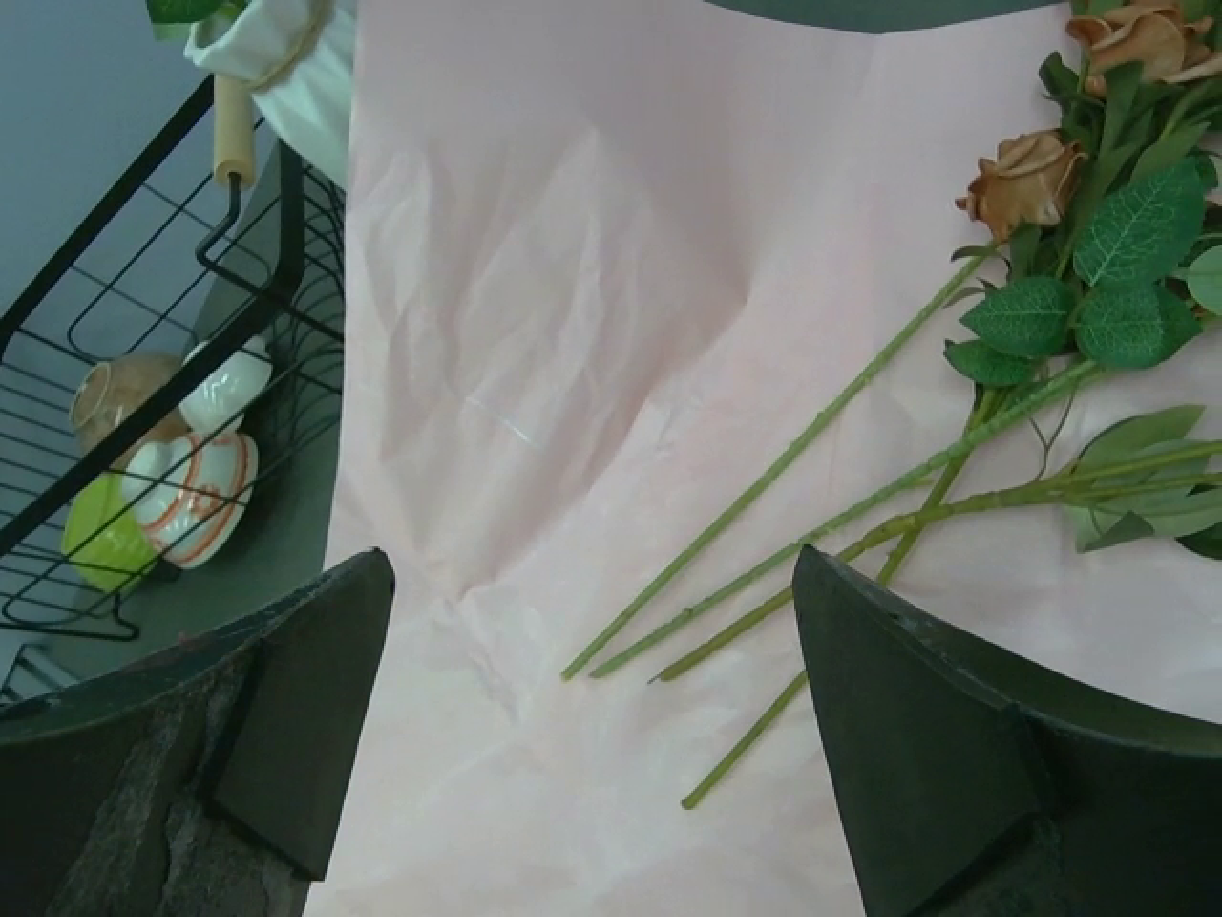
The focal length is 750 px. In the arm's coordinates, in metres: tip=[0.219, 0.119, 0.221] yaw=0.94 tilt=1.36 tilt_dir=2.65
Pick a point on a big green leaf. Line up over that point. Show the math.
Big green leaf: pixel (1138, 234)
Where the gripper would land: (863, 701)
Gap right in the picture ≈ 0.135 m
Gap up in the picture ≈ 0.149 m
Picture right, in the arm's axes = (cos(yaw), sin(yaw)) = (cos(0.94), sin(0.94)) = (0.590, 0.808)
Picture up, in the arm's axes = (-sin(yaw), cos(yaw)) = (-0.808, 0.590)
Move = gap right × picture right + gap up × picture up = 0.135 × (0.590, 0.808) + 0.149 × (-0.808, 0.590) = (-0.041, 0.197) m
Target = tip + move = (0.219, 0.119) + (-0.041, 0.197) = (0.178, 0.316) m
Distance to move = √((-0.041)² + 0.197²) = 0.201 m
Lined up already (within 0.02 m)? 0.201 ≥ 0.02, so no
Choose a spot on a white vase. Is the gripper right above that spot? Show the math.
White vase: pixel (291, 48)
Where the gripper would land: (863, 701)
Gap right in the picture ≈ -0.148 m
Gap up in the picture ≈ 0.252 m
Picture right, in the arm's axes = (cos(yaw), sin(yaw)) = (cos(0.94), sin(0.94)) = (0.590, 0.808)
Picture up, in the arm's axes = (-sin(yaw), cos(yaw)) = (-0.808, 0.590)
Move = gap right × picture right + gap up × picture up = -0.148 × (0.590, 0.808) + 0.252 × (-0.808, 0.590) = (-0.291, 0.029) m
Target = tip + move = (0.219, 0.119) + (-0.291, 0.029) = (-0.072, 0.148) m
Distance to move = √((-0.291)² + 0.029²) = 0.292 m
Lined up (within 0.02 m)? 0.292 ≥ 0.02, so no
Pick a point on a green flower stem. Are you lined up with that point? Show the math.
Green flower stem: pixel (978, 258)
Where the gripper would land: (863, 701)
Gap right in the picture ≈ 0.084 m
Gap up in the picture ≈ 0.187 m
Picture right, in the arm's axes = (cos(yaw), sin(yaw)) = (cos(0.94), sin(0.94)) = (0.590, 0.808)
Picture up, in the arm's axes = (-sin(yaw), cos(yaw)) = (-0.808, 0.590)
Move = gap right × picture right + gap up × picture up = 0.084 × (0.590, 0.808) + 0.187 × (-0.808, 0.590) = (-0.102, 0.178) m
Target = tip + move = (0.219, 0.119) + (-0.102, 0.178) = (0.117, 0.297) m
Distance to move = √((-0.102)² + 0.178²) = 0.205 m
Lined up (within 0.02 m)? 0.205 ≥ 0.02, so no
